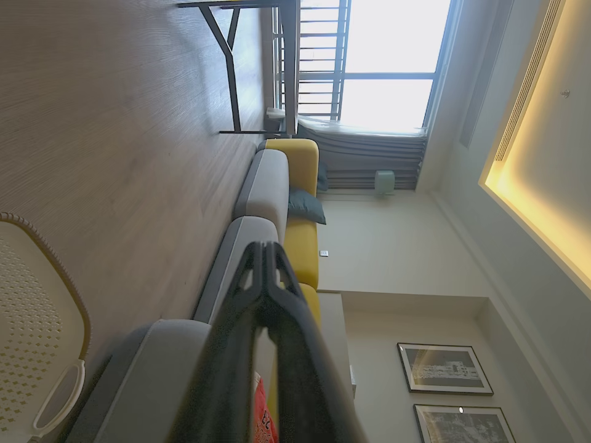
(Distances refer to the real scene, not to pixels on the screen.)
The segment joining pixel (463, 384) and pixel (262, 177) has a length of 222 cm.
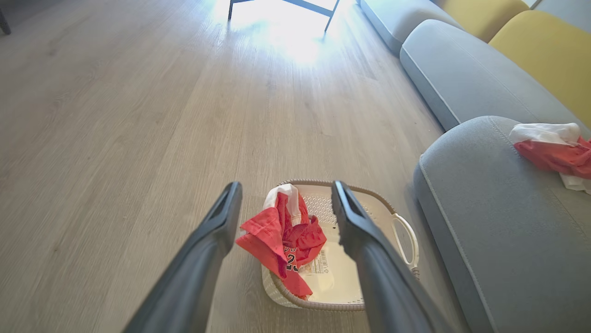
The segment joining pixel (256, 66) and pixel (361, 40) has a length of 109 cm.
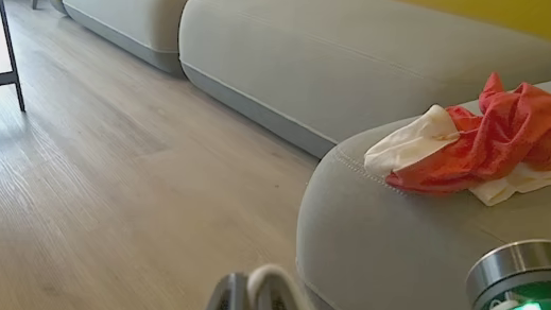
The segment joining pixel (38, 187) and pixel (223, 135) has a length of 55 cm.
